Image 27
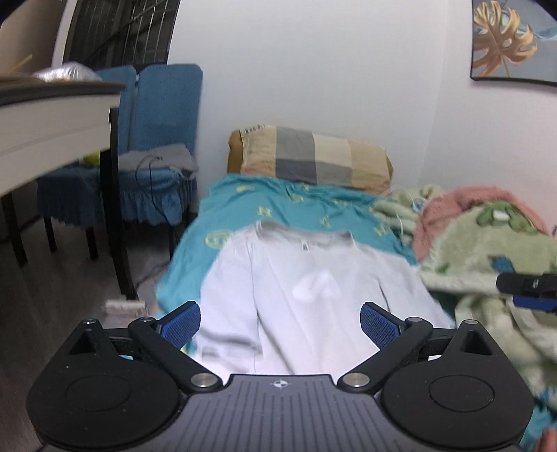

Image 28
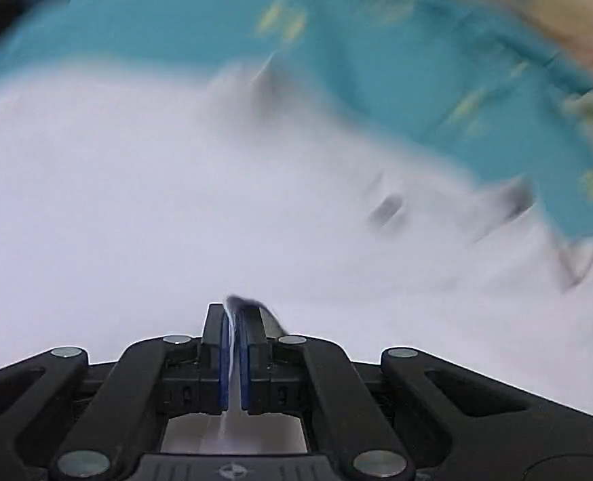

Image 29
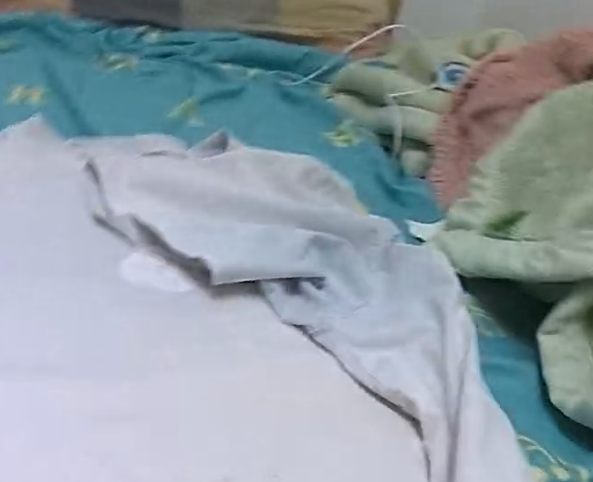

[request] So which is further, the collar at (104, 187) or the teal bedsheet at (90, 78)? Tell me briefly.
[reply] That would be the teal bedsheet.
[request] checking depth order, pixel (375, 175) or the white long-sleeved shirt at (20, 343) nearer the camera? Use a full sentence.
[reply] It looks like the white long-sleeved shirt at (20, 343) is nearer.
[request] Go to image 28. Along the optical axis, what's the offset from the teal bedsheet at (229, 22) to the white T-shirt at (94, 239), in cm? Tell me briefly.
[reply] I'd say -17.0cm.
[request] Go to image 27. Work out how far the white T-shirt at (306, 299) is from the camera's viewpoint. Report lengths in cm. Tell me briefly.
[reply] About 42.5cm.
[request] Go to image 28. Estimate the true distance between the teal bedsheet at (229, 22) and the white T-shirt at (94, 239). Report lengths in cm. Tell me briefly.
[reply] Estimated: 23.7cm.
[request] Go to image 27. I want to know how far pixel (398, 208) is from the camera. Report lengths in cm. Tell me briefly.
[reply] 82.1cm from the camera.
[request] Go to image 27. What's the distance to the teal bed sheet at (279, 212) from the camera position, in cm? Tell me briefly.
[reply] Close to 77.0cm.
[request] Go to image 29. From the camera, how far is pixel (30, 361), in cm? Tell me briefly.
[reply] I'd say 33.6cm.
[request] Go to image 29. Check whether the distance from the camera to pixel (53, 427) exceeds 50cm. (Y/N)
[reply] N.
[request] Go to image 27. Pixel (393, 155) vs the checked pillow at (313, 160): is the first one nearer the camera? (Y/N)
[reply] N.
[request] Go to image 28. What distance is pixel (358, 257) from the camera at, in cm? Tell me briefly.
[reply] That's 23.4cm.
